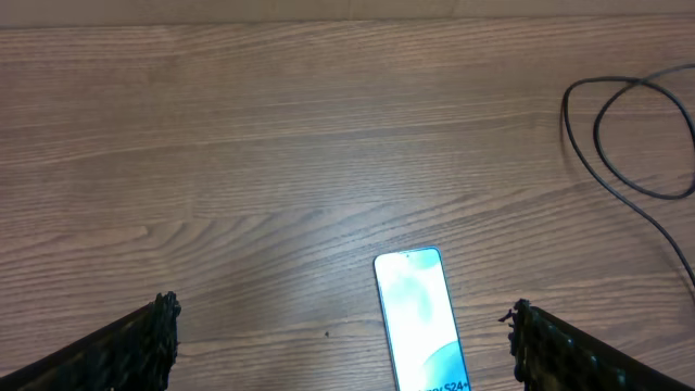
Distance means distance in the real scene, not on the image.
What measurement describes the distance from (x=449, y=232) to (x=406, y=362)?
0.148 meters

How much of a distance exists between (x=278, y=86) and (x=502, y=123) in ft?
0.953

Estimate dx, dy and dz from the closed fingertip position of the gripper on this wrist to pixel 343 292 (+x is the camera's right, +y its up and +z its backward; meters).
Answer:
(-0.004, -0.070, -0.283)

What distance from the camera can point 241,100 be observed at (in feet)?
1.391

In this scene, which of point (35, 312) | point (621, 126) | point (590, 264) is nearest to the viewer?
point (35, 312)

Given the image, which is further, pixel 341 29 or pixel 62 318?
pixel 341 29

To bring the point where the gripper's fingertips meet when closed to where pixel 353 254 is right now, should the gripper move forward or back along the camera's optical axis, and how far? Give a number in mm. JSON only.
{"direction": "forward", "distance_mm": 295}

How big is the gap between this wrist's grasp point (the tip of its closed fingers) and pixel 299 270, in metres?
0.292

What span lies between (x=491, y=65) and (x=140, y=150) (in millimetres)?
456

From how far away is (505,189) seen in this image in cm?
43.4

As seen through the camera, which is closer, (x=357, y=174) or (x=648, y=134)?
(x=357, y=174)

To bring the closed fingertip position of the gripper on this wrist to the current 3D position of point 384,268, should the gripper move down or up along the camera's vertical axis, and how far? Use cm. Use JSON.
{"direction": "down", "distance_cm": 4.5}

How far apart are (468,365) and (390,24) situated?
434 mm

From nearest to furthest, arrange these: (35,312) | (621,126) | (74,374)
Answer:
(74,374)
(35,312)
(621,126)

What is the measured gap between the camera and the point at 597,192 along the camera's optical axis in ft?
1.473

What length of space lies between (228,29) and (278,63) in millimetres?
79

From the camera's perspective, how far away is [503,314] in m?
0.393

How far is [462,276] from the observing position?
399 millimetres

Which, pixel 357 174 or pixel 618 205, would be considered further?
pixel 618 205

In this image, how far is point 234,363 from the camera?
347 millimetres

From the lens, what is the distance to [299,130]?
0.422 metres

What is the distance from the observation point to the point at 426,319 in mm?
374

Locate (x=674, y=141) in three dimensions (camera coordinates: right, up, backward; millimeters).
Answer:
(452, 76, -485)

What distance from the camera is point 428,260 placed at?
0.390 m

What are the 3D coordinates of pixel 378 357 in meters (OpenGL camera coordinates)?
(0.031, -0.168, -0.365)

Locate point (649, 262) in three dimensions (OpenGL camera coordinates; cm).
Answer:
(37.3, -8.2, -43.2)

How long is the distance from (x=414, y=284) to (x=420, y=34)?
333 millimetres
